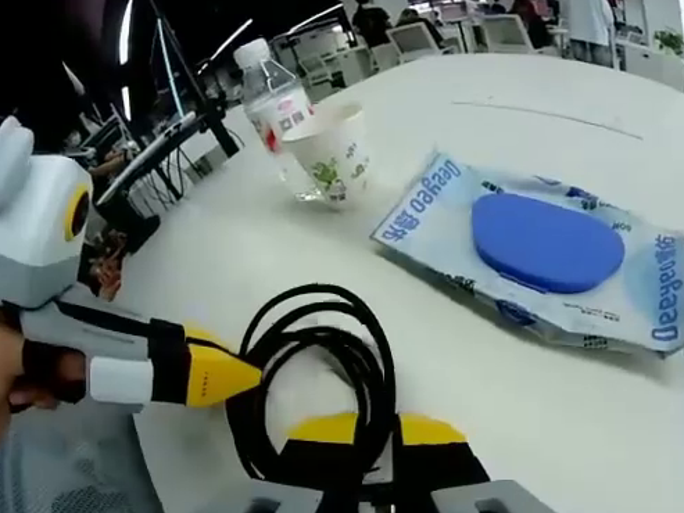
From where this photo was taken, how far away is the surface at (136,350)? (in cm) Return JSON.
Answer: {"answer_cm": 9.9}
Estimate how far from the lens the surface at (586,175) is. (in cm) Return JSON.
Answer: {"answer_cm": 18.3}
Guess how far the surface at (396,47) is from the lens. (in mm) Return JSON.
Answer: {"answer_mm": 2325}
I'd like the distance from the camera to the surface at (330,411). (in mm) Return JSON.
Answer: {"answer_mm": 138}
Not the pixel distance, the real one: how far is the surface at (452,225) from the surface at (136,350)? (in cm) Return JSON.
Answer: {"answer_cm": 19.8}
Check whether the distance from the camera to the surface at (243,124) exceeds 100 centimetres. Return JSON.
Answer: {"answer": true}
